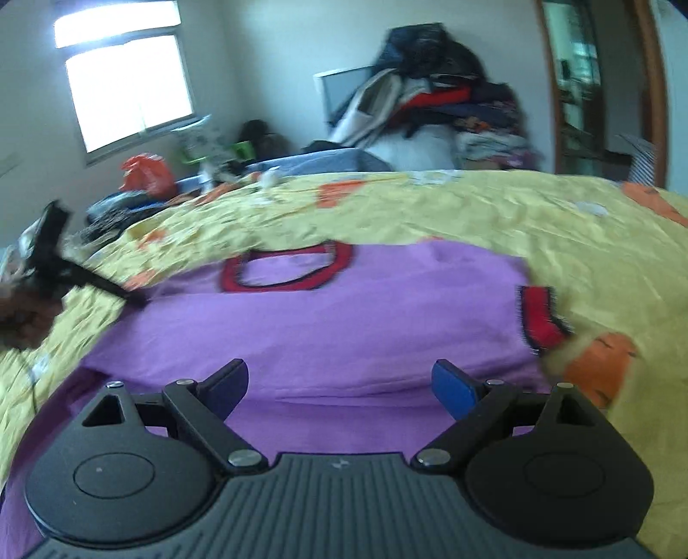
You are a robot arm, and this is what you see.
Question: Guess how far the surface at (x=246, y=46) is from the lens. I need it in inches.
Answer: Close to 89.4 in.

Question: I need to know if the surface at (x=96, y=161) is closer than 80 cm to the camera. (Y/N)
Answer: N

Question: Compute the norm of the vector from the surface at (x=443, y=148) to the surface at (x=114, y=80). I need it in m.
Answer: I'd say 2.418 m.

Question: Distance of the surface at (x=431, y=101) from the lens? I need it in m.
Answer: Approximately 1.543 m.

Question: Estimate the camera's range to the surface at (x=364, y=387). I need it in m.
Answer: About 0.203 m from the camera.

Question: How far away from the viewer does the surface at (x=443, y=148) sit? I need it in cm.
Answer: Approximately 165.9 cm.

